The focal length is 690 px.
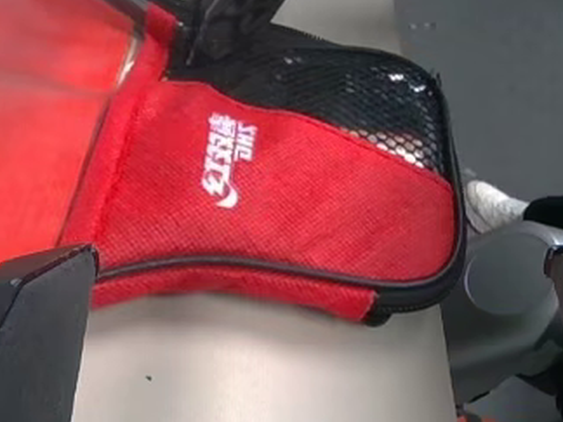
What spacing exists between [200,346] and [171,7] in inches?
5.33

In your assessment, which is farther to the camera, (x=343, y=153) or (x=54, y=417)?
(x=343, y=153)

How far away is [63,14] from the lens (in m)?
0.25

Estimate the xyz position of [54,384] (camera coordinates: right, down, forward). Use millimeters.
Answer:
(-27, 21, 82)

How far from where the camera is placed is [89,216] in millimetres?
189

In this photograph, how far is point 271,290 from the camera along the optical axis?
19.8 cm

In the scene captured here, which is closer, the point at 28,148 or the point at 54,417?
the point at 54,417

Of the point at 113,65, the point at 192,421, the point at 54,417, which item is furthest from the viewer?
the point at 113,65

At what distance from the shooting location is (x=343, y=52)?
25.6 centimetres

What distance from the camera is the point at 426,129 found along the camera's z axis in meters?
0.24

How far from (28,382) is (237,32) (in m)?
0.19

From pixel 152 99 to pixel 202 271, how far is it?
6.4 centimetres

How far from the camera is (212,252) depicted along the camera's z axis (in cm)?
19.3

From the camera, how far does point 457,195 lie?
22.7 centimetres

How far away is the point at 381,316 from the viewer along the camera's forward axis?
204 millimetres

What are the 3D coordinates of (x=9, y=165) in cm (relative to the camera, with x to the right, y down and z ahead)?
(-8.0, -1.3, 20.0)

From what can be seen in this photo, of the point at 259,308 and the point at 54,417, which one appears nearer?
the point at 54,417

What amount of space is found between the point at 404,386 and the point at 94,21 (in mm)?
166

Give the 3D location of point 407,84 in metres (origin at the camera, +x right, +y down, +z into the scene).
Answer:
(0.046, -0.047, 0.253)

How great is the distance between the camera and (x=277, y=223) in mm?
202

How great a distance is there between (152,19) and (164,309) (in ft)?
0.37

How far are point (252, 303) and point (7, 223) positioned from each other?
73 millimetres

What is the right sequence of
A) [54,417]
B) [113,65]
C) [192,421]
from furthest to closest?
[113,65]
[192,421]
[54,417]
